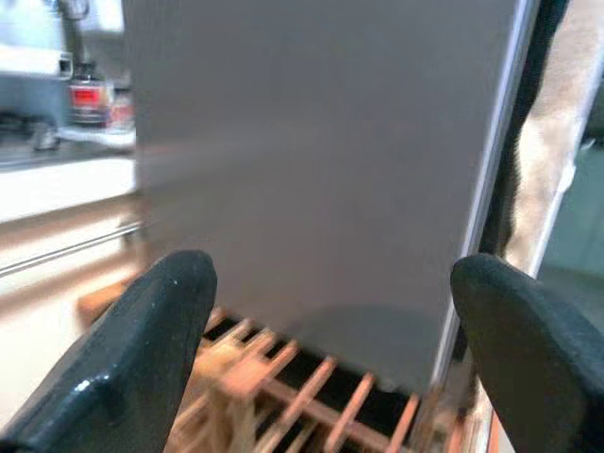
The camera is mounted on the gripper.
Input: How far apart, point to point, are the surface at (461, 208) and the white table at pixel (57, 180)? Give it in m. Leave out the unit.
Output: 0.425
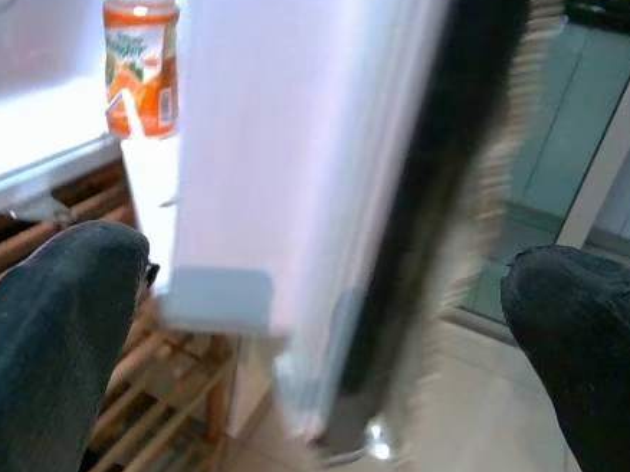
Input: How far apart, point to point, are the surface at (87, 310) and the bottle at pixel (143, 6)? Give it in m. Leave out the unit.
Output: 0.376
